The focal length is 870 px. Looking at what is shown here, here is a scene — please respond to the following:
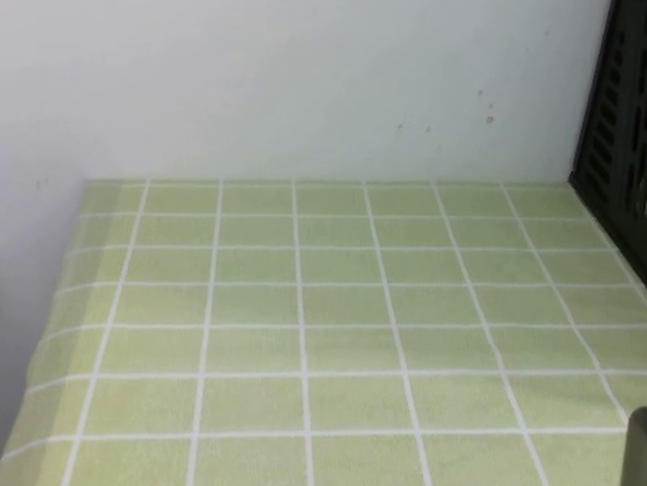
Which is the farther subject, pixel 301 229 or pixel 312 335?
pixel 301 229

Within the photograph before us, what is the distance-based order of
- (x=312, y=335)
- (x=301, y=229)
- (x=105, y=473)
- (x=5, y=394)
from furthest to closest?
(x=5, y=394) → (x=301, y=229) → (x=312, y=335) → (x=105, y=473)

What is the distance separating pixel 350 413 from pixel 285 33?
25.7cm

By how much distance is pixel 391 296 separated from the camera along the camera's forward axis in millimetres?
469

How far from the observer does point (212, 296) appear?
1.512ft

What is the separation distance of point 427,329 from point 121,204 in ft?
0.709

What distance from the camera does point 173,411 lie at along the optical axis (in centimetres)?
38.1

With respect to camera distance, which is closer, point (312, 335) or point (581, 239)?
point (312, 335)

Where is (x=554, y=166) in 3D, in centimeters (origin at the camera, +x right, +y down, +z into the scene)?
(16.0, -5.4, 60.2)

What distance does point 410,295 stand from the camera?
0.471 metres

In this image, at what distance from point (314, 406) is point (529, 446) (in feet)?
0.312

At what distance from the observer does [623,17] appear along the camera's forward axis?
20.64 inches

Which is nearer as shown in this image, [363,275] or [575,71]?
[363,275]

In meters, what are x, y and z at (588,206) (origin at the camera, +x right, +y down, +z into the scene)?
(0.175, -0.024, 0.571)

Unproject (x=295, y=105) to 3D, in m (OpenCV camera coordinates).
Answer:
(-0.018, -0.088, 0.563)

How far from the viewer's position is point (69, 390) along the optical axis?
15.43 inches

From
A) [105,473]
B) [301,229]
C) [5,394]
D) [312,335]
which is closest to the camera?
[105,473]

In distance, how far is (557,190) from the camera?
1.949 ft

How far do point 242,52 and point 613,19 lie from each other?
0.753ft

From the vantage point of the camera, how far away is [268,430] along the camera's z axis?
37.3cm

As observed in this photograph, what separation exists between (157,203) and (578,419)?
0.291 m

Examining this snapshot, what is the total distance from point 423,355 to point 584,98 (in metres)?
0.250

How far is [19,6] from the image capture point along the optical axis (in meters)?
0.516
